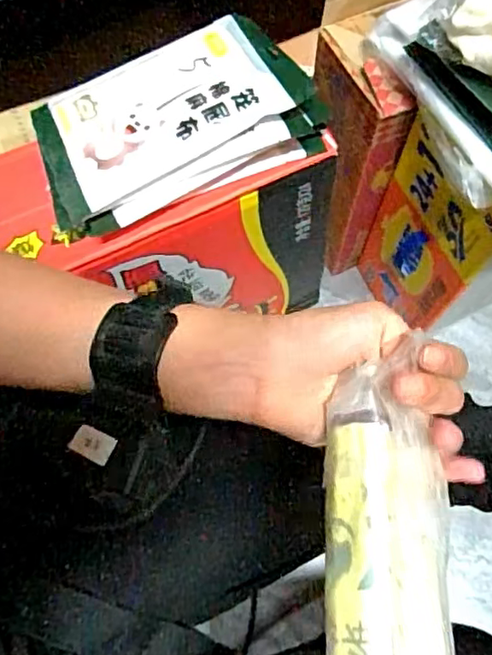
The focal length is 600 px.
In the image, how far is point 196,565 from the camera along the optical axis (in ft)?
1.529

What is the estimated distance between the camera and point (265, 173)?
1.716ft

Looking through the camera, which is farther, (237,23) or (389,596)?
(237,23)

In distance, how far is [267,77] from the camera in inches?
18.57

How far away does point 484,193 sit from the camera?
18.19 inches

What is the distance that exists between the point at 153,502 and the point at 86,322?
0.580ft

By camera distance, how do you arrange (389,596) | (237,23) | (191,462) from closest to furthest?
(389,596) → (191,462) → (237,23)

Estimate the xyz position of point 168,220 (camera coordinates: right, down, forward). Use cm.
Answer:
(-6.6, -9.7, 52.1)

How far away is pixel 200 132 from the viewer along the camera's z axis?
46.7cm

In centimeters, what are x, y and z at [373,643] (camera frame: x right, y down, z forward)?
(4.8, 11.3, 23.6)

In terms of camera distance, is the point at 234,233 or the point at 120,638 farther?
the point at 234,233

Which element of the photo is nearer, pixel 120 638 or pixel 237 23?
pixel 120 638

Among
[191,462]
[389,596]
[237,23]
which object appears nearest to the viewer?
[389,596]

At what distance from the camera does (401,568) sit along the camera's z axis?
0.244 metres

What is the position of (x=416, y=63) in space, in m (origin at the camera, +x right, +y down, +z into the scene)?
(0.153, -0.238, 0.492)

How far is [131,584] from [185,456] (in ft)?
0.286

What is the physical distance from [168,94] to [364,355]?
0.320 meters

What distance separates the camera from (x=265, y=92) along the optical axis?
0.466 meters

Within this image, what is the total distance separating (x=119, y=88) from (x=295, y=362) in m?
0.347

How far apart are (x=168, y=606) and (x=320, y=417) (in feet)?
0.827

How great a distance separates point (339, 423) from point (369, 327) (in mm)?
45

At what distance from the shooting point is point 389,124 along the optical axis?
550 millimetres

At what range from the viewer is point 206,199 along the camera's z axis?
521mm
